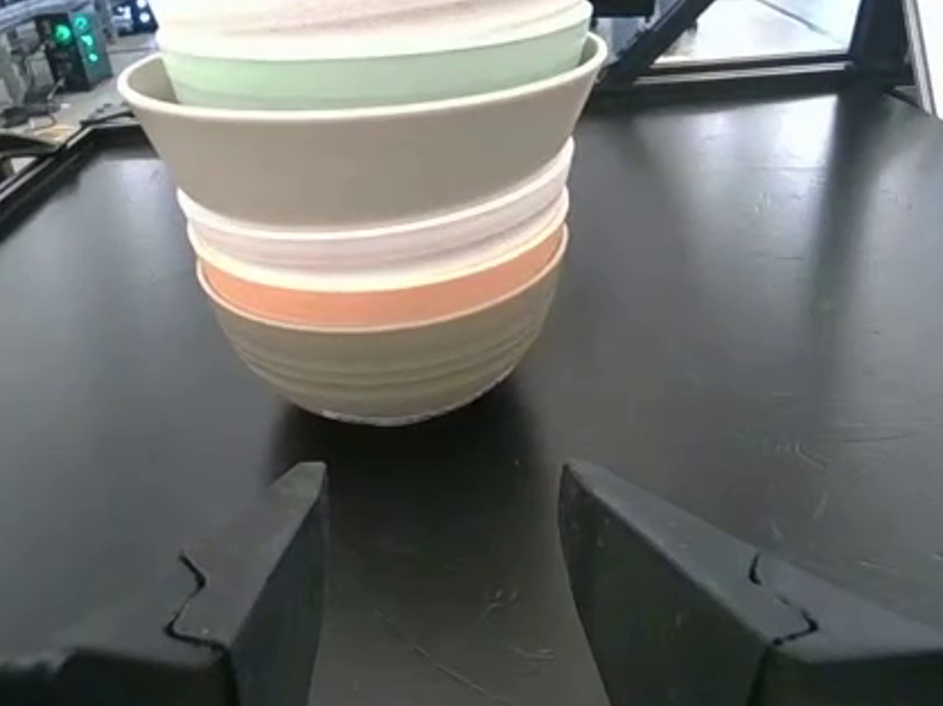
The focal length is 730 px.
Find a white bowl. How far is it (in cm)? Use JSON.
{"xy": [432, 244], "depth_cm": 23.2}
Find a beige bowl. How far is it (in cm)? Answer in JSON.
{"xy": [382, 163], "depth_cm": 21.0}
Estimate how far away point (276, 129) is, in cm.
20.4
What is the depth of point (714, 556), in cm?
7.4
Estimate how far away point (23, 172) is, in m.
0.650
